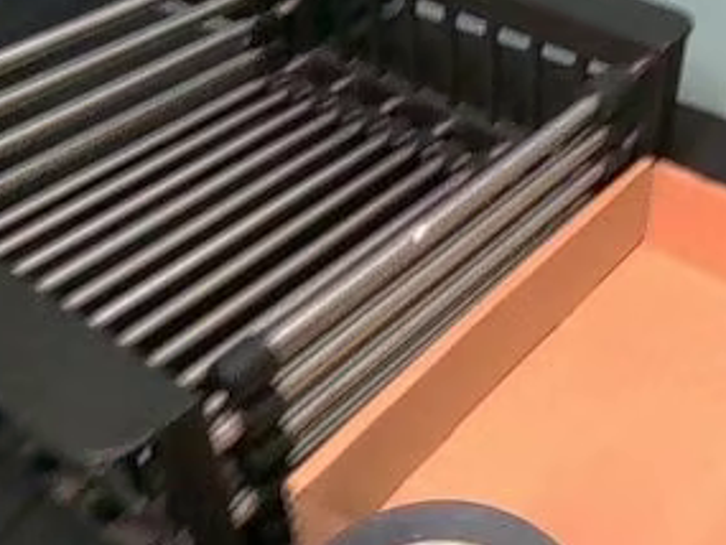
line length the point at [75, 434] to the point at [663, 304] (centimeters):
22.9
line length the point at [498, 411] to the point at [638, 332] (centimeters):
6.6
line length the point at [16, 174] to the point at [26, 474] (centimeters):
14.0
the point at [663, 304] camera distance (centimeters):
37.6
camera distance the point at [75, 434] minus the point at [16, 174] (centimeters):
-19.5
